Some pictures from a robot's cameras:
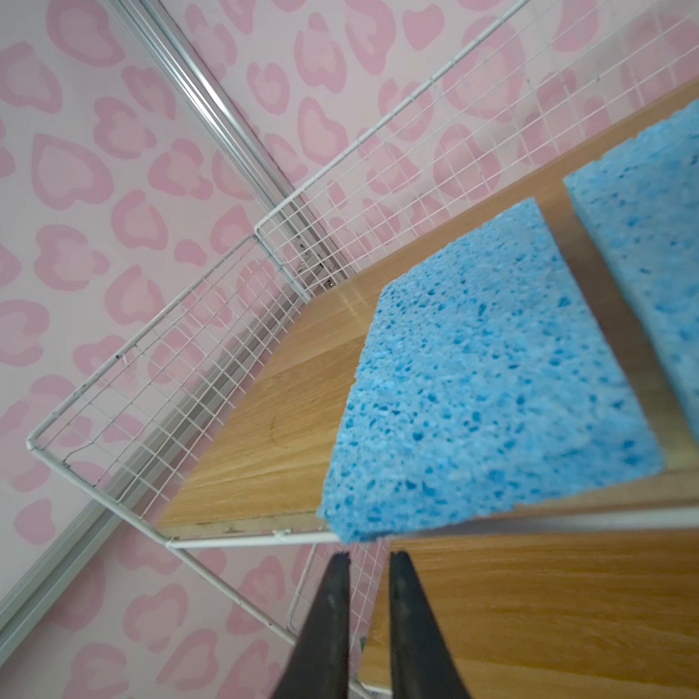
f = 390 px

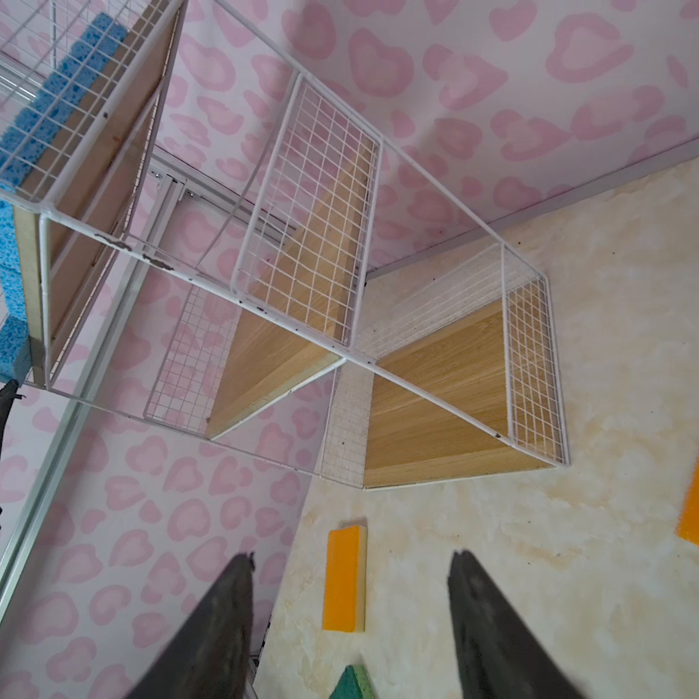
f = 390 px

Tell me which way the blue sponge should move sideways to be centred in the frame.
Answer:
Right
